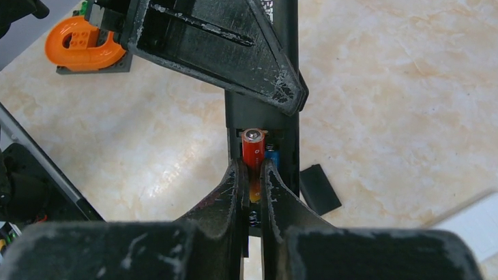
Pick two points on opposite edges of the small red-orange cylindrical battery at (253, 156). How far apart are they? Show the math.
Real span ≈ 3.3 cm
Edges: (253, 128), (253, 201)
Span in the image = 201 - 128 = 73 px
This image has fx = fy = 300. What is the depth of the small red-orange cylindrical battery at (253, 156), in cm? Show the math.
Depth = focal length × real span / span in the image = 300 × 3.3 / 73 = 13.6 cm
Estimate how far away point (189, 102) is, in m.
0.453
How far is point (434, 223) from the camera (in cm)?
36.0
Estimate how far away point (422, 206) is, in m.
0.367
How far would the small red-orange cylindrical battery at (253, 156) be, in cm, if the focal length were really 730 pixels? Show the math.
Depth = focal length × real span / span in the image = 730 × 3.3 / 73 = 33.0 cm
